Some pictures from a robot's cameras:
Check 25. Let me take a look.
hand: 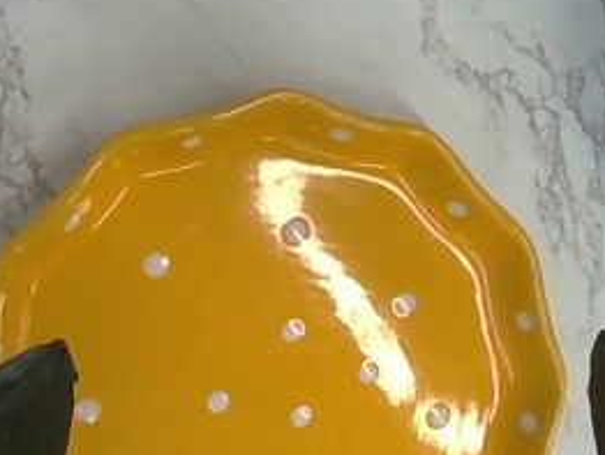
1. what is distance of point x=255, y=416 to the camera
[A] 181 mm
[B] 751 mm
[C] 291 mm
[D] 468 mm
[C] 291 mm
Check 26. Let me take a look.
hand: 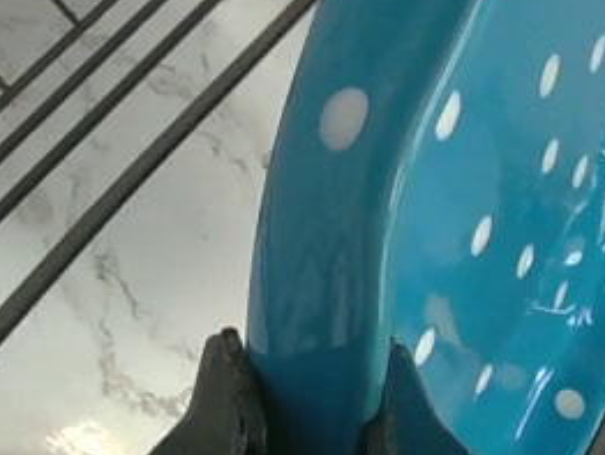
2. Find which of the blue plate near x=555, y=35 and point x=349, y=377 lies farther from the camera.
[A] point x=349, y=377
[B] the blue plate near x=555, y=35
[B] the blue plate near x=555, y=35
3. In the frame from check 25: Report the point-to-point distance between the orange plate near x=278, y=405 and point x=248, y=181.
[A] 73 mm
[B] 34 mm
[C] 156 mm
[A] 73 mm
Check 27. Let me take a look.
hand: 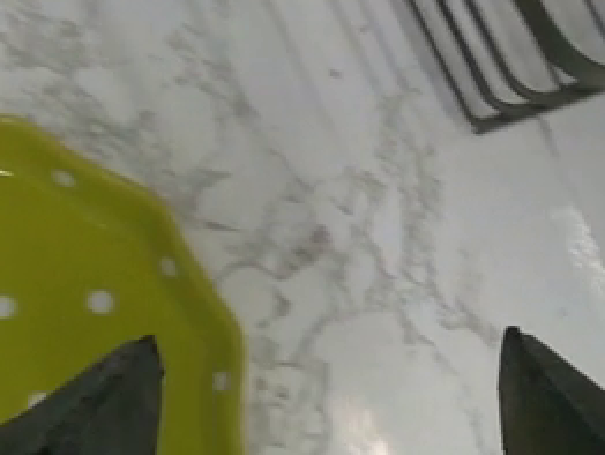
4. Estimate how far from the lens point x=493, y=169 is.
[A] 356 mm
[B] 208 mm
[A] 356 mm
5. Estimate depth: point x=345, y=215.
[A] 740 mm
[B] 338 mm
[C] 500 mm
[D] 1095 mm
[B] 338 mm
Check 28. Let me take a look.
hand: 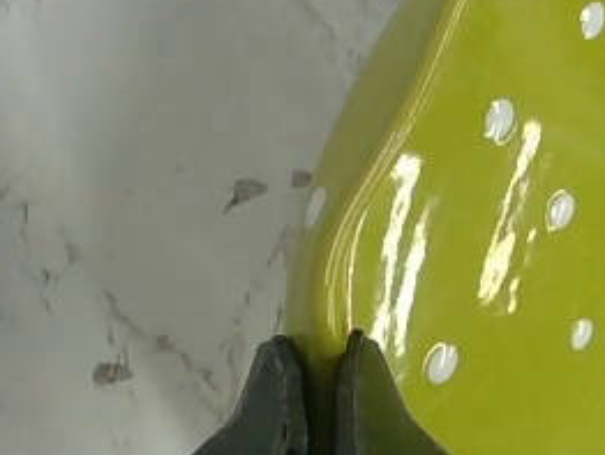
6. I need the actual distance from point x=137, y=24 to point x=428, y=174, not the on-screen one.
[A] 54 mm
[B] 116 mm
[B] 116 mm
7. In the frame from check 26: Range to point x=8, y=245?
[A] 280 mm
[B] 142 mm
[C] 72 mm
[A] 280 mm
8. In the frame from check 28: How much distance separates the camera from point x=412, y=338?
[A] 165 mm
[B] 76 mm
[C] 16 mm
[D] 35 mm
[A] 165 mm
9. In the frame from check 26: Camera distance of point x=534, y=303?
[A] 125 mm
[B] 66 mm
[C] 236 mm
[C] 236 mm
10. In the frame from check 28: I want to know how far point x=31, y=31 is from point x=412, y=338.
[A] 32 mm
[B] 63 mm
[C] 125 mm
[C] 125 mm
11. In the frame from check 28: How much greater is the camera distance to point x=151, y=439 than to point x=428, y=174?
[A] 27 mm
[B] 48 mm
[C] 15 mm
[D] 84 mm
[D] 84 mm
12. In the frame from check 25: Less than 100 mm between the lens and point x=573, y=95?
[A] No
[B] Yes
[A] No
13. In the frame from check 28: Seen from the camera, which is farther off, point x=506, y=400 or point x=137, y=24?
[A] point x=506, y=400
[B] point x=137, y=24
[B] point x=137, y=24
